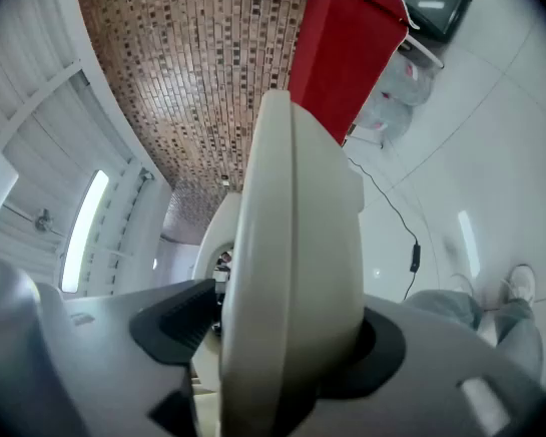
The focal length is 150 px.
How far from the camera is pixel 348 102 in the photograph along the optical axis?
54.6 cm

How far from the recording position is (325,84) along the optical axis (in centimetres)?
48.1

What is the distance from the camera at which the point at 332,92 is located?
0.510 metres

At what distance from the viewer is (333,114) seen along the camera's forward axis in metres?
0.613

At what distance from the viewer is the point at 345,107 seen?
570 millimetres
